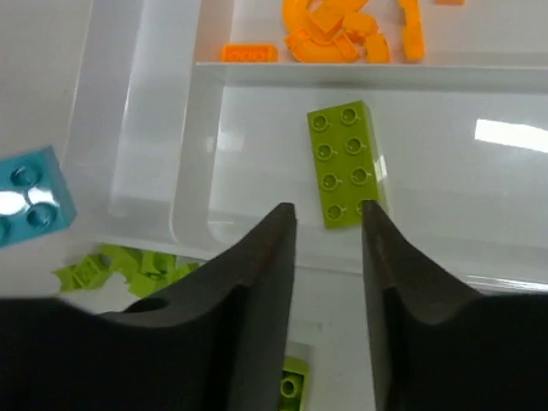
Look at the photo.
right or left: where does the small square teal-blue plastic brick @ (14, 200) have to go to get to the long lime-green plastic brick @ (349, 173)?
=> right
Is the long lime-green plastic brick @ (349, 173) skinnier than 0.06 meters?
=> yes
